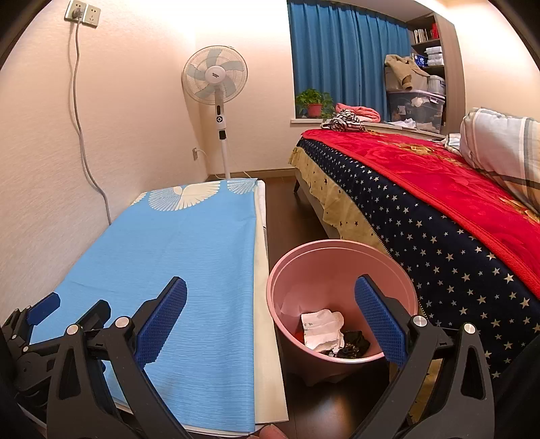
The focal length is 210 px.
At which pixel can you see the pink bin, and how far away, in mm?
(341, 257), 397 mm

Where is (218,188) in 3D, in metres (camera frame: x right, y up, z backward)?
(-0.167, 0.110, -0.660)

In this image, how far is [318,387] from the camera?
352mm

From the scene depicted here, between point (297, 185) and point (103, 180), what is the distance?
1212 millimetres

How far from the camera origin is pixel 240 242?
38.9cm

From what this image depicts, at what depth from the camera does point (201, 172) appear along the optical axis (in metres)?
1.546

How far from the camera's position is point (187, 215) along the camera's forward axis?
523mm

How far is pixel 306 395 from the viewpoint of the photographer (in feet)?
1.122

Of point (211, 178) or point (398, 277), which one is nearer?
point (398, 277)

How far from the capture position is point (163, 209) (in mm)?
571

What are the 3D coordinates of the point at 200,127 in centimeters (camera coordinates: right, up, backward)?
(-56.3, 77.3, -151.0)

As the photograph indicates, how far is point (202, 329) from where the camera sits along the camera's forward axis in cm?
23.2

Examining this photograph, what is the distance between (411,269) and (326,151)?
1.778 feet

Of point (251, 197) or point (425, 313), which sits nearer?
point (425, 313)

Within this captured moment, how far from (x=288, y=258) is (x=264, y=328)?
0.153m

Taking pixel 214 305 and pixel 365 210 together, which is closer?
pixel 214 305

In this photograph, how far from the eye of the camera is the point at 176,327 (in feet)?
0.764

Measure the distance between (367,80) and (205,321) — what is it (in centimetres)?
270.2
